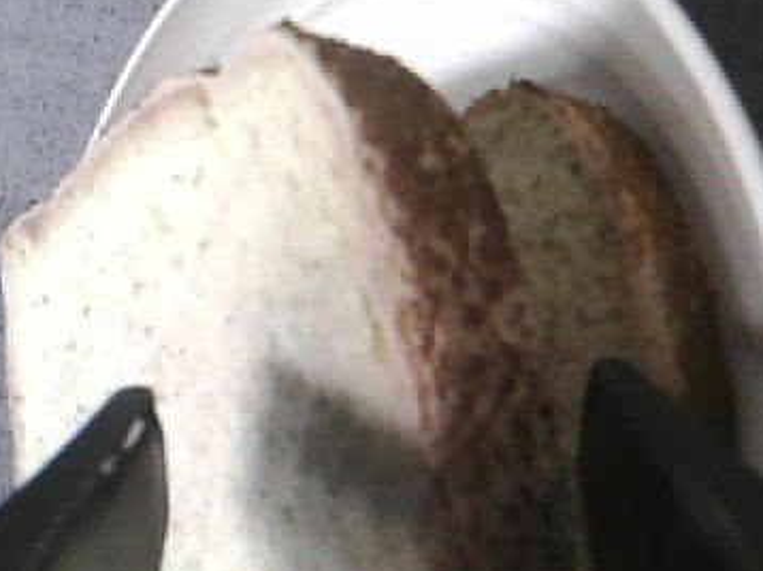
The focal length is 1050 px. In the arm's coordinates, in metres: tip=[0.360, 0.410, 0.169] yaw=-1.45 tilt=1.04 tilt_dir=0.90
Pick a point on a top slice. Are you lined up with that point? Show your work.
Top slice: pixel (241, 322)
Spot straight below the gripper: (386, 455)
Offset right in the image ≈ -0.017 m
Offset up in the image ≈ 0.016 m
Image right, in the arm's axes = (cos(yaw), sin(yaw)) = (cos(-1.45), sin(-1.45)) = (0.121, -0.993)
Image up, in the arm's axes = (-sin(yaw), cos(yaw)) = (0.993, 0.121)
Move = offset right × image right + offset up × image up = -0.017 × (0.121, -0.993) + 0.016 × (0.993, 0.121) = (0.014, 0.019) m
Goal = tip + move = (0.360, 0.410) + (0.014, 0.019) = (0.374, 0.429) m
Length of the move = √(0.014² + 0.019²) = 0.024 m
Lined up (within 0.02 m)? 0.024 ≥ 0.02, so no
